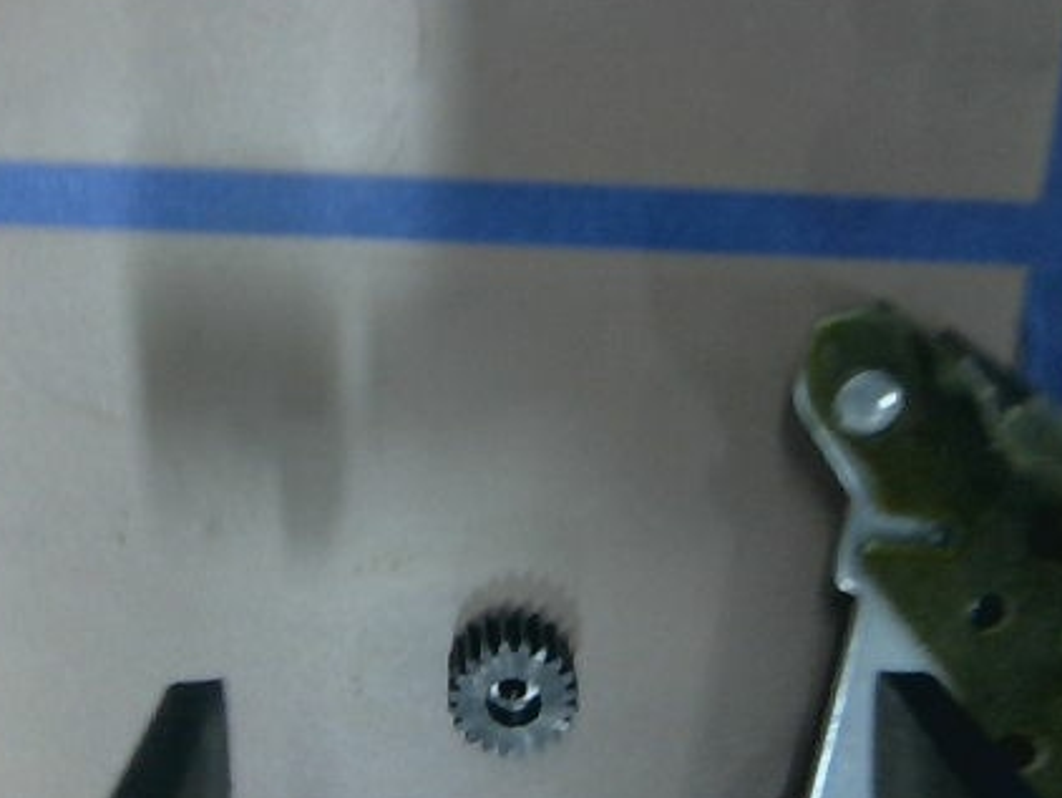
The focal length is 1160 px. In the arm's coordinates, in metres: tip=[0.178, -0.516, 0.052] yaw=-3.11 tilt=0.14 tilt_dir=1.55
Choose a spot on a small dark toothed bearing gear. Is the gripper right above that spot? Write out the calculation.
Small dark toothed bearing gear: pixel (512, 673)
Where the gripper would land: (525, 549)
Error right in the picture ≈ -0.003 m
Error up in the picture ≈ -0.021 m
Picture right, in the arm's axes = (cos(yaw), sin(yaw)) = (cos(-3.11), sin(-3.11)) = (-1.000, -0.032)
Picture up, in the arm's axes = (-sin(yaw), cos(yaw)) = (0.032, -1.000)
Move = error right × picture right + error up × picture up = -0.003 × (-1.000, -0.032) + (-0.021) × (0.032, -1.000) = (0.002, 0.021) m
New position = tip + move = (0.178, -0.516) + (0.002, 0.021) = (0.180, -0.495) m
Length of the move = √(0.002² + 0.021²) = 0.021 m
Lined up (within 0.02 m)? 0.021 ≥ 0.02, so no
